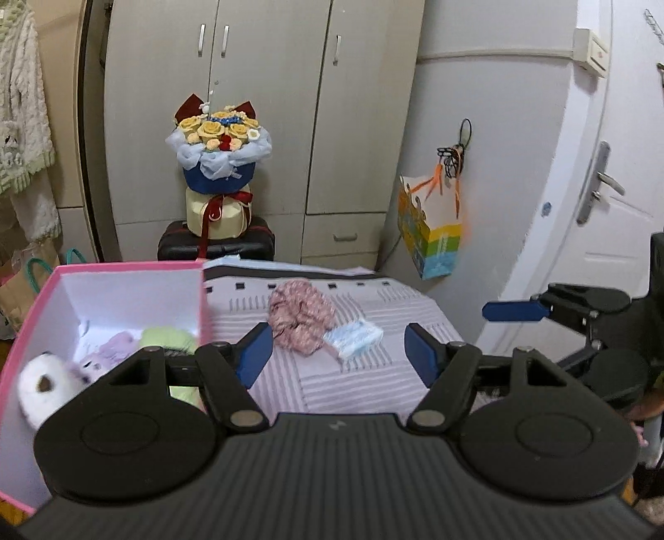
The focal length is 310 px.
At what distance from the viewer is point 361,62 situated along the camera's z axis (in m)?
0.895

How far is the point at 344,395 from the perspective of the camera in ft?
1.123

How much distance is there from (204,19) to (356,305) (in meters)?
0.903

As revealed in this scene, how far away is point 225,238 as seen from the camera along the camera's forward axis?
0.851m

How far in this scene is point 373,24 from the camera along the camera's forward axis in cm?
82.7

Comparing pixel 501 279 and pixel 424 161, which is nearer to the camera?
pixel 501 279

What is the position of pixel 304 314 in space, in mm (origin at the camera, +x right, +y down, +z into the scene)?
(-39, 74, 392)

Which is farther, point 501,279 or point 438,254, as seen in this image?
point 438,254

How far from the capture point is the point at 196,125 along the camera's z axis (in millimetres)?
655

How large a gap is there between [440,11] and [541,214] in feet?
2.711

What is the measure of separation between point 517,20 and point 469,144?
406 millimetres

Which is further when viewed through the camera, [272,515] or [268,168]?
[268,168]

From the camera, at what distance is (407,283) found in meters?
1.167

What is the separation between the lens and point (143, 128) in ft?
2.525

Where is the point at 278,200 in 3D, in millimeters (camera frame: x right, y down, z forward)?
(-200, -197, 1071)

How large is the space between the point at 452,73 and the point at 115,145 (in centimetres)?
110.2

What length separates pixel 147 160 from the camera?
2.718 ft

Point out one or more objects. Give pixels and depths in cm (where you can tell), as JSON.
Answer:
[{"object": "striped bed cover", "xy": [352, 387], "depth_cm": 35.4}, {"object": "white plush toy", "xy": [46, 382]}, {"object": "lilac plush", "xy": [112, 346], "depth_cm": 27.4}, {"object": "pale blue tissue pack", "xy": [354, 338], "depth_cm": 39.6}, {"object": "crumpled pink floral cloth", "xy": [301, 316], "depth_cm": 39.2}, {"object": "open box", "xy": [124, 269], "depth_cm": 30.4}]
